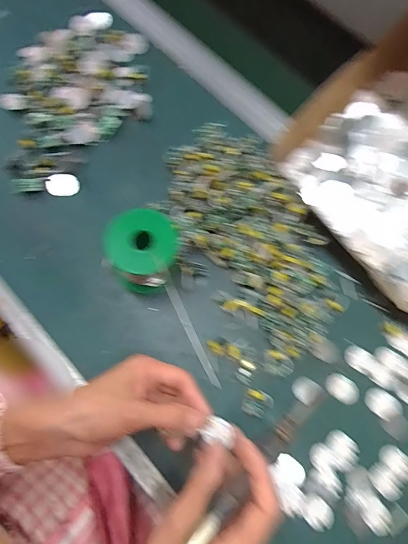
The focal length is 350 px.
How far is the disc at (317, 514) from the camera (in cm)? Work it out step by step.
Edge pixels: (317, 495), (317, 531)
Real span: about 3.5 cm
Span in pixels = 531 - 495 = 36 px
Distance from the camera = focal length * real span / span in pixels = 350 * 3.5 / 36 = 34.0 cm
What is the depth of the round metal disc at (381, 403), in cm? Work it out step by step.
Edge pixels: (367, 391), (396, 416)
Real span: about 4.1 cm
Span in pixels = sqrt((396 - 367)^2 + (416 - 391)^2) = 38 px
Distance from the camera = focal length * real span / span in pixels = 350 * 4.1 / 38 = 37.8 cm
